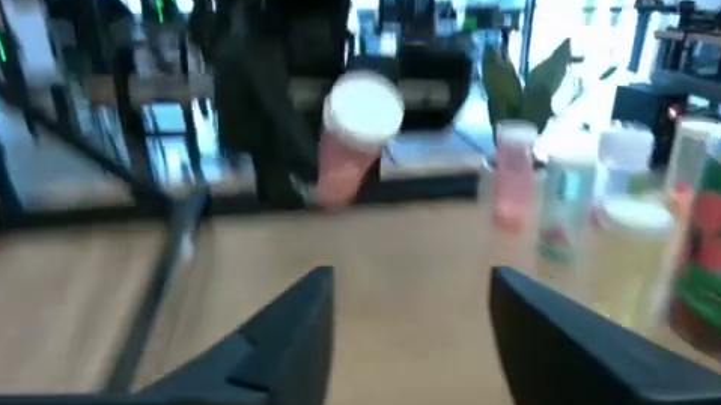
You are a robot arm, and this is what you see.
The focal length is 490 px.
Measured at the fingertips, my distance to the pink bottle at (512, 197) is 0.22 m.
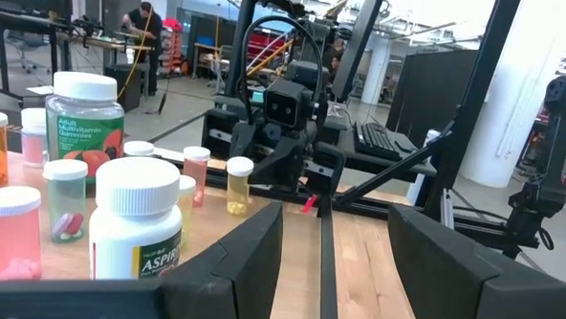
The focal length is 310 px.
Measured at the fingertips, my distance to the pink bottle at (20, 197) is 0.20 m.
